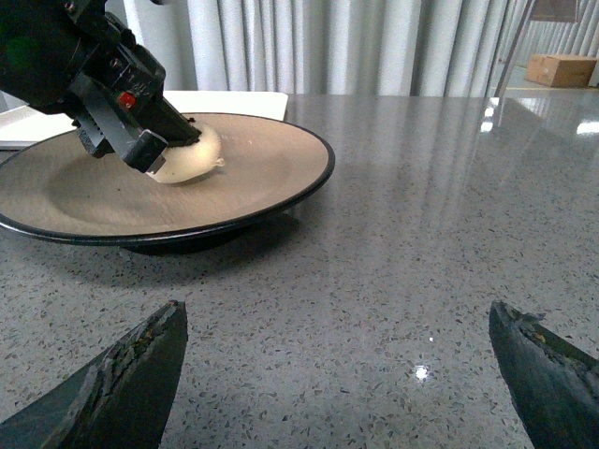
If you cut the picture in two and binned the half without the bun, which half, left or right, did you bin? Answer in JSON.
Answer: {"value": "right"}
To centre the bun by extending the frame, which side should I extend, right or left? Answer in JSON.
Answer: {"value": "left"}
